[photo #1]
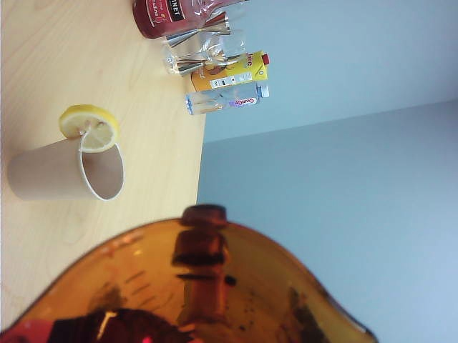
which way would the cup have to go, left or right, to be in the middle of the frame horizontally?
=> right
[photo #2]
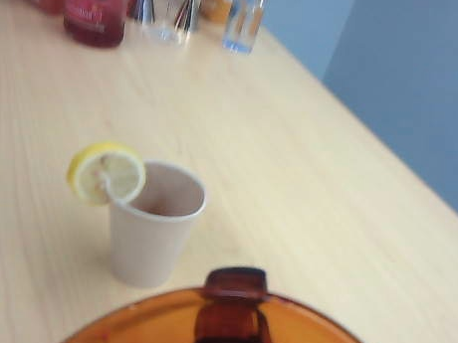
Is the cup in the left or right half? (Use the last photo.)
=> left
